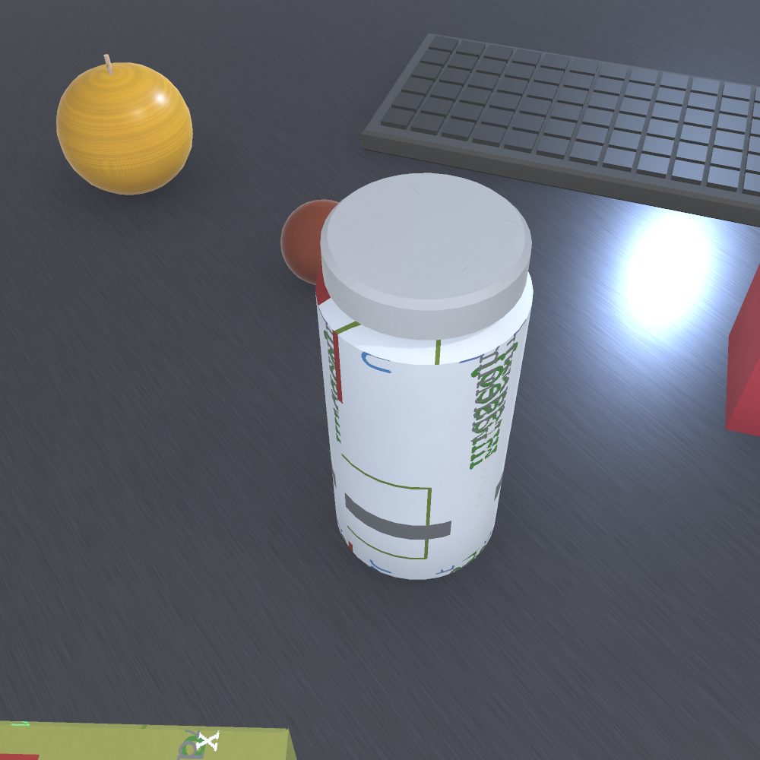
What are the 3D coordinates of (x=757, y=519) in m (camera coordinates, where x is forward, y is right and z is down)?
(0.343, 0.153, 0.056)

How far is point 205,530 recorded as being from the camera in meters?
0.343

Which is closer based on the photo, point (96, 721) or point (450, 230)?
point (450, 230)

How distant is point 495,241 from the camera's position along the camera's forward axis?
23.2 cm

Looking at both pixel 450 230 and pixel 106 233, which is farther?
pixel 106 233

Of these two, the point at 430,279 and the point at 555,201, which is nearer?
the point at 430,279

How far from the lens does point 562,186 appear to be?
0.487 m

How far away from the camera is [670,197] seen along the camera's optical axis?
468 millimetres

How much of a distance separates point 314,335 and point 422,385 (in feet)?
0.606

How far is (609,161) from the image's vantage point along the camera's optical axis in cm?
47.8

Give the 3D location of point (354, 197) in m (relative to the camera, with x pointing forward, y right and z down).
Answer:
(0.246, -0.007, -0.053)

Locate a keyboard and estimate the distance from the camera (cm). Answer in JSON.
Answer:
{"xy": [577, 126], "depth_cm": 50.7}

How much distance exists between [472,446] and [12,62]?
0.499 m

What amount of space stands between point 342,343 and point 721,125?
1.200 feet

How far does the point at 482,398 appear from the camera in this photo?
0.248 meters

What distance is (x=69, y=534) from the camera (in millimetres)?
342

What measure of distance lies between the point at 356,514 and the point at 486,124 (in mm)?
295

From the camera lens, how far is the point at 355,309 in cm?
22.8
